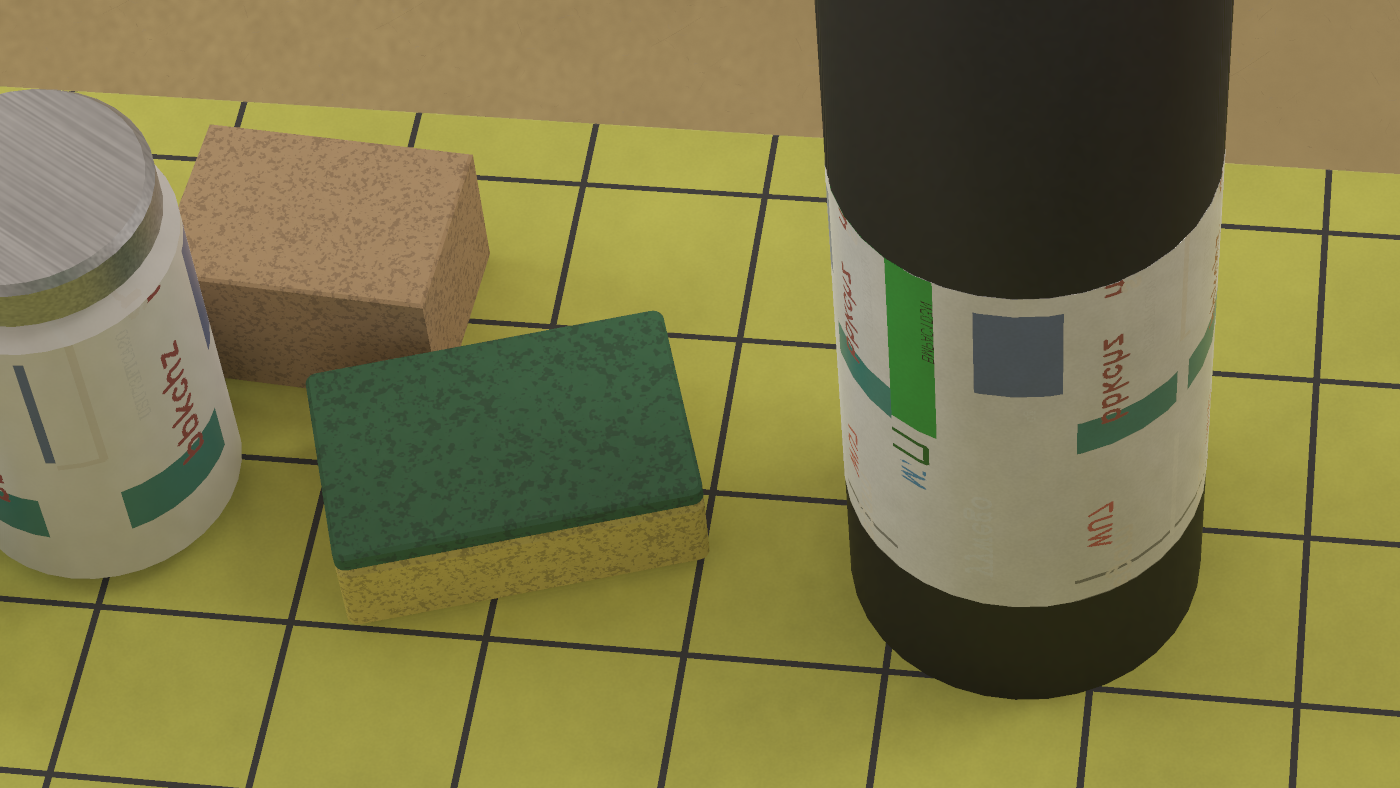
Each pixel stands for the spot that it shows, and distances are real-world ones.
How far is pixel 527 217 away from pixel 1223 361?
194 millimetres

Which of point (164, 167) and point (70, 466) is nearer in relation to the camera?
point (70, 466)

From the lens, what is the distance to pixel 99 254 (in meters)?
0.895

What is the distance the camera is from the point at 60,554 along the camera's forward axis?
0.968 meters

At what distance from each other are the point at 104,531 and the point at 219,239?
0.281 feet

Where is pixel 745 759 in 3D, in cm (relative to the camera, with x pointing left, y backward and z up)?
(-1.1, -93.5, -8.9)

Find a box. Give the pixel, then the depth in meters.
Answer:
(330,250), 0.990 meters

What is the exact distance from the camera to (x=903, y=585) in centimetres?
92.4

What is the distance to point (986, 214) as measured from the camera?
2.619 ft

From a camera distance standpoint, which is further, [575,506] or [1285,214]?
[1285,214]

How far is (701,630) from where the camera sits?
96.0cm

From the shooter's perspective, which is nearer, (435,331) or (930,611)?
(930,611)

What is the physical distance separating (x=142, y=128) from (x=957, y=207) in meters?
0.351

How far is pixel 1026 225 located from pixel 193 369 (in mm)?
243

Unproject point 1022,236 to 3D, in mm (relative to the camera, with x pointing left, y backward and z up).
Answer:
(-67, -802, 33)

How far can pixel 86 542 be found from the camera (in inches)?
37.90

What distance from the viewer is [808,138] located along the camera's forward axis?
3.472 feet

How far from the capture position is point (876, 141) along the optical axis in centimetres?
79.9
